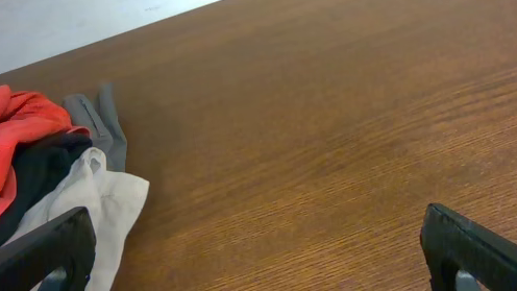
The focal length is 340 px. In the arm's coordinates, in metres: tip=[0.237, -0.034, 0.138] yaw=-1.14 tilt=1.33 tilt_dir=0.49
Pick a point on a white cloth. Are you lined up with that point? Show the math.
White cloth: pixel (96, 188)
Going straight down, the gripper lands: below the picture
Gap right in the picture: about -0.152 m
Gap up in the picture: about 0.105 m
Picture right, in the arm's axes = (cos(yaw), sin(yaw)) = (cos(-1.14), sin(-1.14)) = (0.418, -0.909)
Picture up, in the arm's axes = (-sin(yaw), cos(yaw)) = (0.909, 0.418)
Move = gap right * picture right + gap up * picture up = -0.152 * (0.418, -0.909) + 0.105 * (0.909, 0.418) = (0.032, 0.182) m
Goal = tip + move = (0.237, -0.034) + (0.032, 0.182) = (0.269, 0.148) m
Length of the move = sqrt(0.032^2 + 0.182^2) = 0.185 m
Lined up (within 0.02 m)? 0.185 >= 0.02, so no
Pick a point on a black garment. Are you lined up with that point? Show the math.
Black garment: pixel (43, 161)
Going straight down, the gripper lands: below the picture
Gap right in the picture: about -0.171 m
Gap up in the picture: about 0.103 m
Picture right, in the arm's axes = (cos(yaw), sin(yaw)) = (cos(-1.14), sin(-1.14)) = (0.418, -0.909)
Picture up, in the arm's axes = (-sin(yaw), cos(yaw)) = (0.909, 0.418)
Move = gap right * picture right + gap up * picture up = -0.171 * (0.418, -0.909) + 0.103 * (0.909, 0.418) = (0.022, 0.198) m
Goal = tip + move = (0.237, -0.034) + (0.022, 0.198) = (0.259, 0.164) m
Length of the move = sqrt(0.022^2 + 0.198^2) = 0.199 m
Lined up (within 0.02 m)? 0.199 >= 0.02, so no
